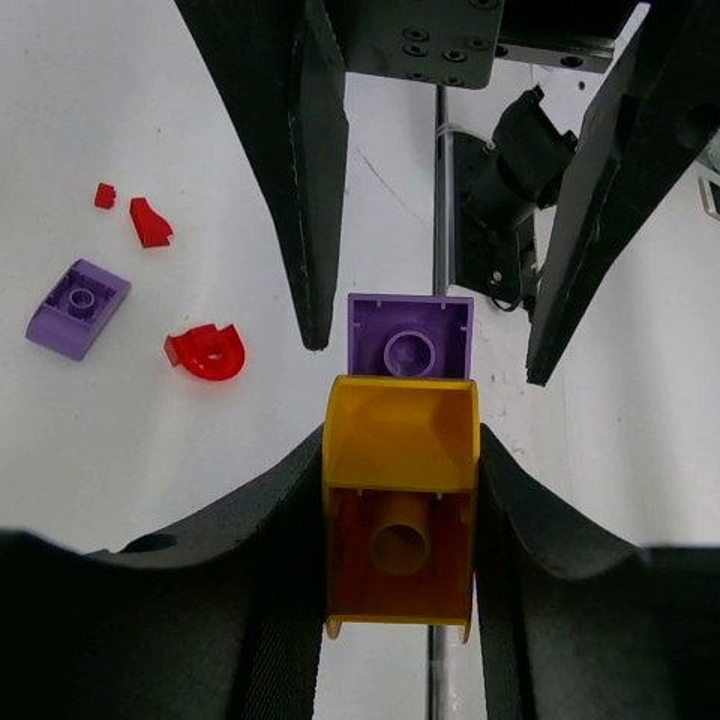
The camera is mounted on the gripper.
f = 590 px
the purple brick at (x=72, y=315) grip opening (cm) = 3.7
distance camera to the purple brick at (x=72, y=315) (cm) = 34.7
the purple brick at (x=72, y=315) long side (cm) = 5.7
